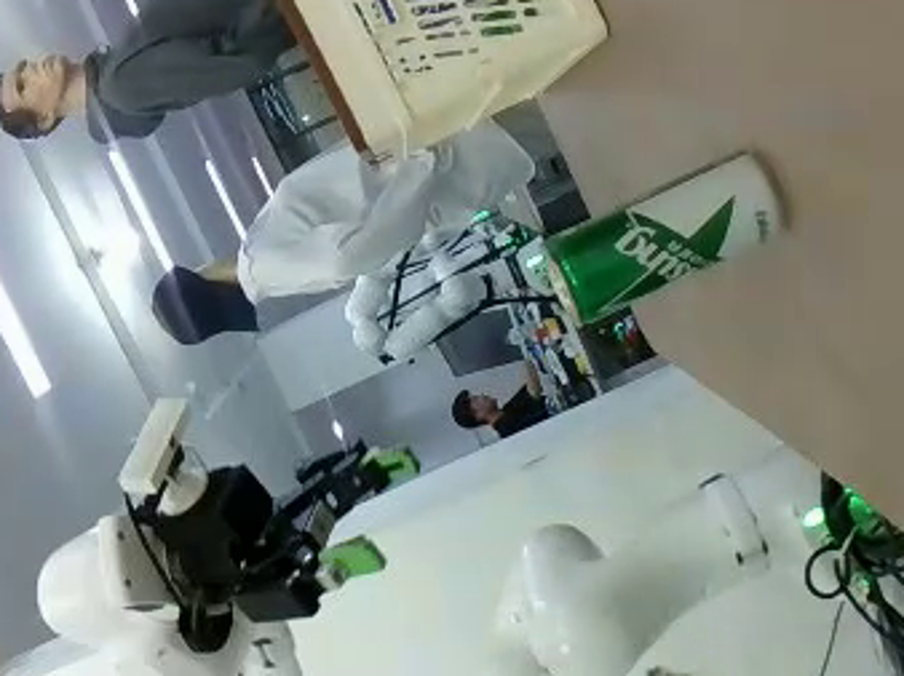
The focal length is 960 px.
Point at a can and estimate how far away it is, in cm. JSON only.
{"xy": [715, 215], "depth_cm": 49.3}
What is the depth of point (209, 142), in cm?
689.6
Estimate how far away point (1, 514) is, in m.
2.698
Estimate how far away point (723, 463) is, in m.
1.883
